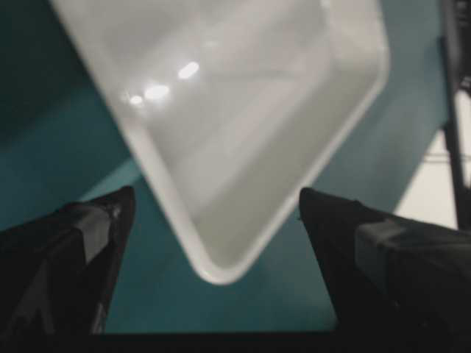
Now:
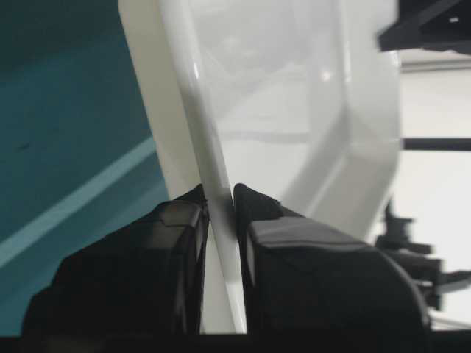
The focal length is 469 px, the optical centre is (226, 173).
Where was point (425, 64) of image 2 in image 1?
out of view
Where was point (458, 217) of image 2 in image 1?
out of view
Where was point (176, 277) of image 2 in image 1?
on the gripper
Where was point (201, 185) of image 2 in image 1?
moved
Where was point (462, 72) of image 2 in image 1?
out of view
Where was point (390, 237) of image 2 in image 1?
out of view
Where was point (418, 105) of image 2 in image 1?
out of view
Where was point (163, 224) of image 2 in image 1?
on the gripper
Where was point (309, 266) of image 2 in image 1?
on the gripper
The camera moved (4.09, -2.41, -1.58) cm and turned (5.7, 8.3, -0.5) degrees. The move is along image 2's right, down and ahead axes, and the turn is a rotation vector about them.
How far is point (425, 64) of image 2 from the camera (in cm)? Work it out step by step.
Match in image 1: out of view, so can't triangulate
Depth by eye ≈ 129.2 cm
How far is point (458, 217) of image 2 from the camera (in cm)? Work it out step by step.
Match in image 1: out of view, so can't triangulate
Depth by eye ≈ 133.5 cm
